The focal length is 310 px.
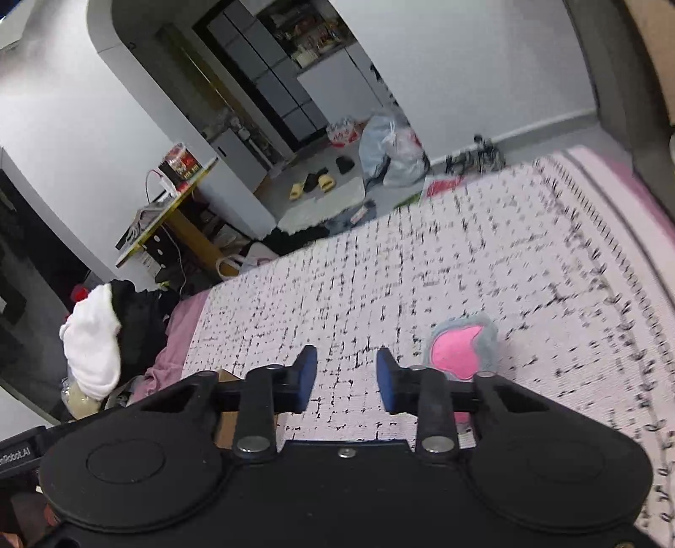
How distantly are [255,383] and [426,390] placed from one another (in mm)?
48

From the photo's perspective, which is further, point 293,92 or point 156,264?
point 293,92

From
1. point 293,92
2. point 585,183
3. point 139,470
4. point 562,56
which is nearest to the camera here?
point 139,470

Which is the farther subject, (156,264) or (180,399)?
(156,264)

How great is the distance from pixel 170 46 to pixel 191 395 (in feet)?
11.950

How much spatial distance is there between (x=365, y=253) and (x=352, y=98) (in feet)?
7.244

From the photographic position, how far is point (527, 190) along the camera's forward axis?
0.386m

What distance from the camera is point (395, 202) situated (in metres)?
1.430

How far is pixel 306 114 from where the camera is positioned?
286.3 cm

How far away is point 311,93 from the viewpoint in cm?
223.2

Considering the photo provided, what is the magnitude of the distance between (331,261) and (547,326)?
14.70 inches

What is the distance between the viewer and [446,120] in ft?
3.913

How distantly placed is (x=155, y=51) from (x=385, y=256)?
10.897 ft

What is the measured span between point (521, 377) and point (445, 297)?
0.141 metres

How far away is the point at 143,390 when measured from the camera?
663 millimetres

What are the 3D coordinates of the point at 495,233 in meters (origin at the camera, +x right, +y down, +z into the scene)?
(0.193, -0.058, 0.374)

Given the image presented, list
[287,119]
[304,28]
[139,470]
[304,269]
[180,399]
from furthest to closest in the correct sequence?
[287,119] → [304,28] → [304,269] → [180,399] → [139,470]

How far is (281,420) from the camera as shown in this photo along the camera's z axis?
1.215ft

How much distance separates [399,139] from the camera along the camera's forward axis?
1348 mm

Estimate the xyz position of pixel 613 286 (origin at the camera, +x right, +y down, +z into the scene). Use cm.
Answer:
(26.8, 0.8, 23.2)

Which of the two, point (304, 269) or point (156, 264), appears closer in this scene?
point (304, 269)

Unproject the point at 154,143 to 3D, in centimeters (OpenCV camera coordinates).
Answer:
(-108.8, -76.5, 141.8)

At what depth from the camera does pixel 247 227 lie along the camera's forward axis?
1.831 m
